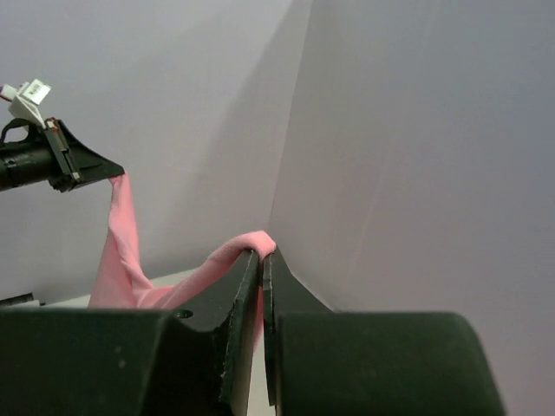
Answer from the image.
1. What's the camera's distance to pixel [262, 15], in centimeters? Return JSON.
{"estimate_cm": 90.8}
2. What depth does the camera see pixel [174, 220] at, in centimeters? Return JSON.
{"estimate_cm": 103.4}
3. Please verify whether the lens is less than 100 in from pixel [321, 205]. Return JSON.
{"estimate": true}
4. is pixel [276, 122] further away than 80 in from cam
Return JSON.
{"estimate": false}
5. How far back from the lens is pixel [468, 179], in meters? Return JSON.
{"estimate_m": 0.720}
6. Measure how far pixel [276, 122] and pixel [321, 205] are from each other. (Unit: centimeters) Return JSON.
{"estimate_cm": 30.4}
